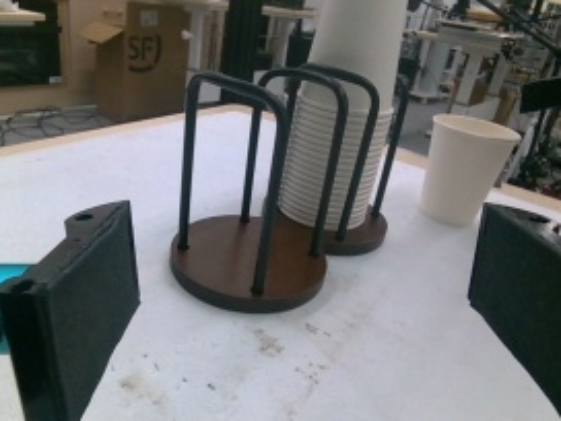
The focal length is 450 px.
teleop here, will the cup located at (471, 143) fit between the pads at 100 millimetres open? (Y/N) Y
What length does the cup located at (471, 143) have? around 112 millimetres
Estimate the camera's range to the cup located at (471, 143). around 388 millimetres
